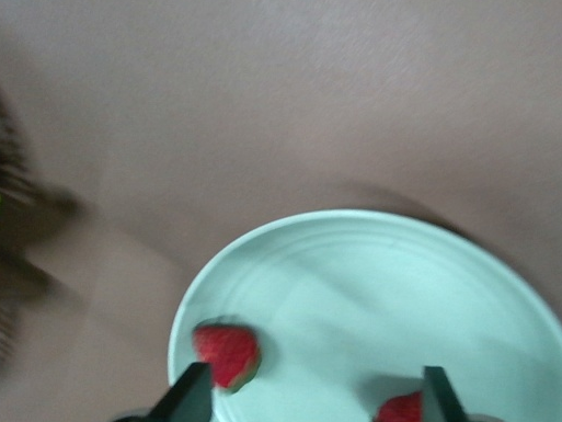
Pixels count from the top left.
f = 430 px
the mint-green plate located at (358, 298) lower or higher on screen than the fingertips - Higher.
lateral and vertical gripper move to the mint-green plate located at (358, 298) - Right: 0.7 in, up: 1.1 in.
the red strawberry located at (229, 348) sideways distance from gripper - Left: 1.8 in.
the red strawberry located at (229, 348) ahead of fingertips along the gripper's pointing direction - 1.8 in.
